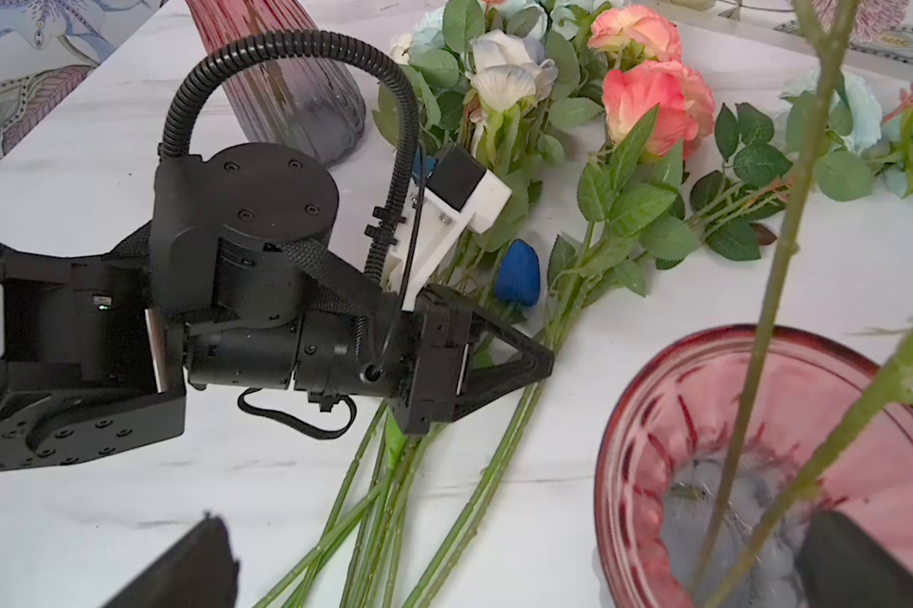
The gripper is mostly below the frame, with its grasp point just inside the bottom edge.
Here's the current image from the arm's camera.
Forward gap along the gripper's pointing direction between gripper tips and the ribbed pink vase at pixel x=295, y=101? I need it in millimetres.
Roughly 396 millimetres
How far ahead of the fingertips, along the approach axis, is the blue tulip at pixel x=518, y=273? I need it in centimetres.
Roughly 28.4 centimetres
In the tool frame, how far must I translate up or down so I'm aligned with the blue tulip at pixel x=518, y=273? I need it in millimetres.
Down by 114 millimetres
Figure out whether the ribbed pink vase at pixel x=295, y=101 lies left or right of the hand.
Left
